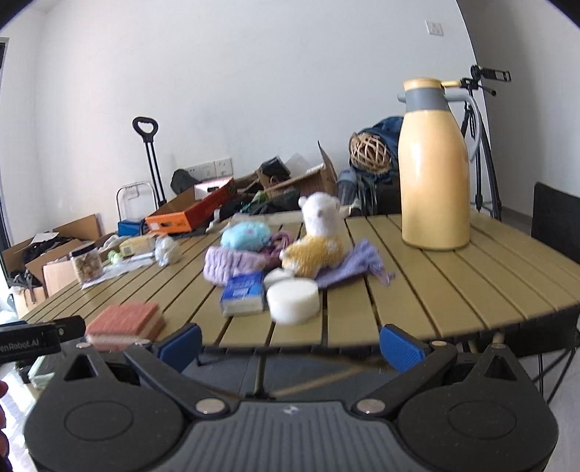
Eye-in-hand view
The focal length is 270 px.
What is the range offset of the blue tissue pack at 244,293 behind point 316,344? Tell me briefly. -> 80mm, approximately.
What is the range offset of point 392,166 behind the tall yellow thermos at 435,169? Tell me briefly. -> 674mm, approximately.
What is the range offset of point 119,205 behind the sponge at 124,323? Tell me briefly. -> 1158mm, approximately.
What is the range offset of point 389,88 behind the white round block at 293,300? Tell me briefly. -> 847mm, approximately.
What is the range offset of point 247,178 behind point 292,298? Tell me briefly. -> 949mm, approximately.
